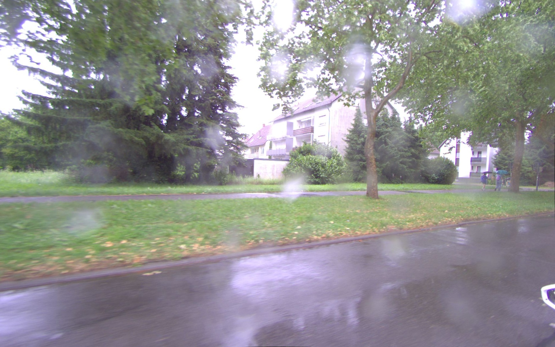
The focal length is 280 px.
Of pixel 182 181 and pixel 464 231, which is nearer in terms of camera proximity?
pixel 464 231

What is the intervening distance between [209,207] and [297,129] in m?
40.8

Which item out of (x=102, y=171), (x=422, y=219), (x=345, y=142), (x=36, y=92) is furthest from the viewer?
(x=345, y=142)

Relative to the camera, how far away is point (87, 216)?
20.9 feet

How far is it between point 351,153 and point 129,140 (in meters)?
25.4

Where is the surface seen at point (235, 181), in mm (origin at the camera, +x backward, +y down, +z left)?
(-25436, 515, 3987)

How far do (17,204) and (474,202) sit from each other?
651 inches

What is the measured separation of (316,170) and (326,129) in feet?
40.7

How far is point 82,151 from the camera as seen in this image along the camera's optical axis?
18.7 m

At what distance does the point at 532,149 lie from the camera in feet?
179

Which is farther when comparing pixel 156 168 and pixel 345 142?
pixel 345 142

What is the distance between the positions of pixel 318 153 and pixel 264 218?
24193 millimetres

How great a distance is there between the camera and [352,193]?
14045 millimetres

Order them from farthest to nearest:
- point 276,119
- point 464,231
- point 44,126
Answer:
point 276,119
point 44,126
point 464,231

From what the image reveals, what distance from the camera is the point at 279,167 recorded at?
3275cm

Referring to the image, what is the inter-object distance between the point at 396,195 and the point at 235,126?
1441 cm

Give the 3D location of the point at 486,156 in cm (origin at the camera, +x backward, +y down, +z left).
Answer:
(-5397, -351, -3931)

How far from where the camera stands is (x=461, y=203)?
12.4 metres

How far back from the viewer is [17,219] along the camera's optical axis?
5.84m

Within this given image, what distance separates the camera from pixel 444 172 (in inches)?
1554

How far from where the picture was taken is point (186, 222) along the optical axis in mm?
6709

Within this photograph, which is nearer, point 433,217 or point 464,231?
point 464,231

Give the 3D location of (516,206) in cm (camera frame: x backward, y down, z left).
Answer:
(-1238, 128, -1031)
